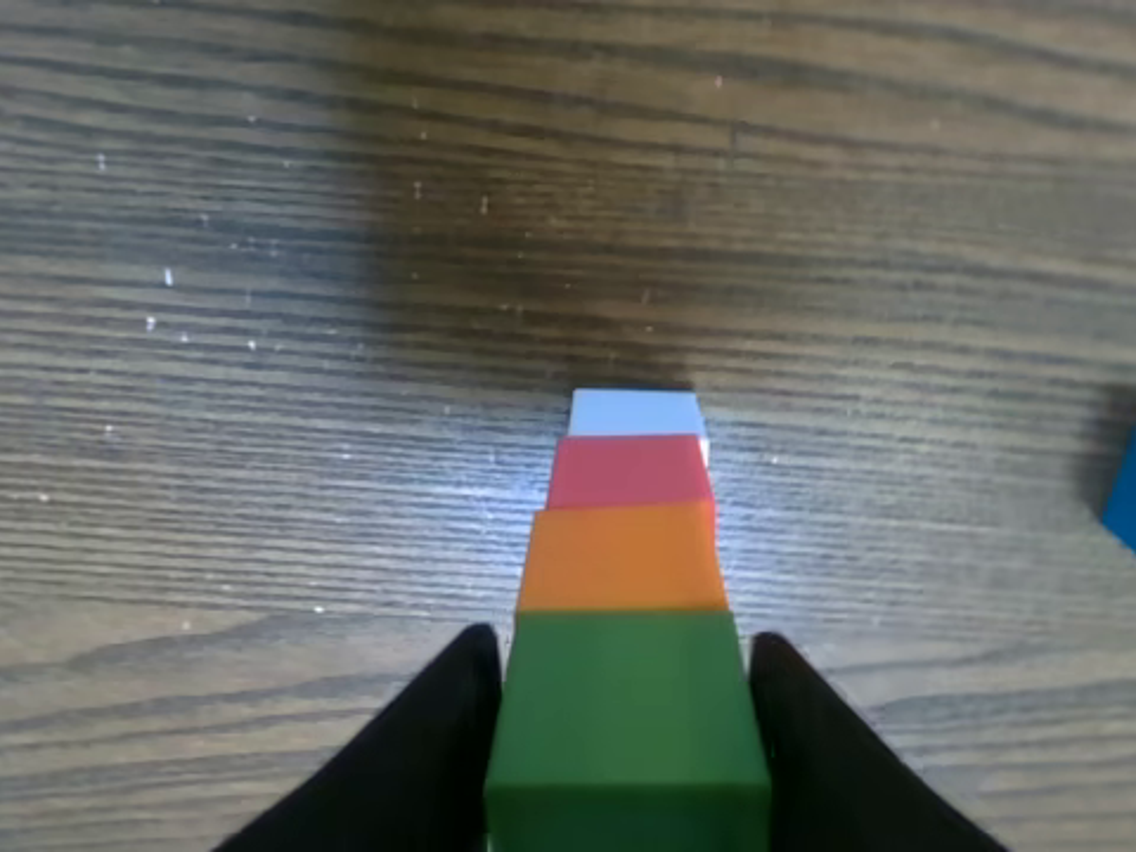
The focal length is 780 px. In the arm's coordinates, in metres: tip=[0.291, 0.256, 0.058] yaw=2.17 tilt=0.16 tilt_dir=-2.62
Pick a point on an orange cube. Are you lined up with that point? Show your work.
Orange cube: pixel (625, 562)
Going straight down, the gripper lands at: (618, 461)
Offset right in the image: about 0.000 m
Offset up in the image: about 0.013 m, ignoring height (the point only appears below the landing spot because of the viewpoint)
Image right, in the arm's axes = (cos(yaw), sin(yaw)) = (cos(2.17), sin(2.17)) = (-0.564, 0.826)
Image up, in the arm's axes = (-sin(yaw), cos(yaw)) = (-0.826, -0.564)
Move = offset right * image right + offset up * image up = 0.000 * (-0.564, 0.826) + 0.013 * (-0.826, -0.564) = (-0.011, -0.007) m
Target = tip + move = (0.291, 0.256) + (-0.011, -0.007) = (0.280, 0.249) m
Distance to move = sqrt((-0.011)^2 + (-0.007)^2) = 0.013 m
Lined up (within 0.02 m)? 0.013 < 0.02, so yes
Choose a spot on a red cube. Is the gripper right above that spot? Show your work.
Red cube: pixel (630, 474)
Going straight down, the gripper lands at: (618, 461)
Offset right in the image: about 0.002 m
Offset up in the image: about 0.015 m
Image right, in the arm's axes = (cos(yaw), sin(yaw)) = (cos(2.17), sin(2.17)) = (-0.564, 0.826)
Image up, in the arm's axes = (-sin(yaw), cos(yaw)) = (-0.826, -0.564)
Move = offset right * image right + offset up * image up = 0.002 * (-0.564, 0.826) + 0.015 * (-0.826, -0.564) = (-0.014, -0.007) m
Target = tip + move = (0.291, 0.256) + (-0.014, -0.007) = (0.277, 0.249) m
Distance to move = sqrt((-0.014)^2 + (-0.007)^2) = 0.016 m
Lined up (within 0.02 m)? 0.016 < 0.02, so yes
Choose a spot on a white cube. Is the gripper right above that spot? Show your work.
White cube: pixel (637, 415)
Going straight down, the gripper lands at: (618, 461)
Offset right in the image: about 0.004 m
Offset up in the image: about 0.016 m
Image right, in the arm's axes = (cos(yaw), sin(yaw)) = (cos(2.17), sin(2.17)) = (-0.564, 0.826)
Image up, in the arm's axes = (-sin(yaw), cos(yaw)) = (-0.826, -0.564)
Move = offset right * image right + offset up * image up = 0.004 * (-0.564, 0.826) + 0.016 * (-0.826, -0.564) = (-0.015, -0.006) m
Target = tip + move = (0.291, 0.256) + (-0.015, -0.006) = (0.276, 0.250) m
Distance to move = sqrt((-0.015)^2 + (-0.006)^2) = 0.016 m
Lined up (within 0.02 m)? 0.016 < 0.02, so yes
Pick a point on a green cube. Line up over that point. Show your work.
Green cube: pixel (625, 708)
Going straight down, the gripper lands at: (618, 461)
Offset right in the image: about 0.000 m
Offset up in the image: about 0.009 m, ignoring height (the point only appears below the landing spot because of the viewpoint)
Image right, in the arm's axes = (cos(yaw), sin(yaw)) = (cos(2.17), sin(2.17)) = (-0.564, 0.826)
Image up, in the arm's axes = (-sin(yaw), cos(yaw)) = (-0.826, -0.564)
Move = offset right * image right + offset up * image up = 0.000 * (-0.564, 0.826) + 0.009 * (-0.826, -0.564) = (-0.007, -0.005) m
Target = tip + move = (0.291, 0.256) + (-0.007, -0.005) = (0.284, 0.251) m
Distance to move = sqrt((-0.007)^2 + (-0.005)^2) = 0.009 m
Already lined up (within 0.02 m)? 0.009 < 0.02, so yes
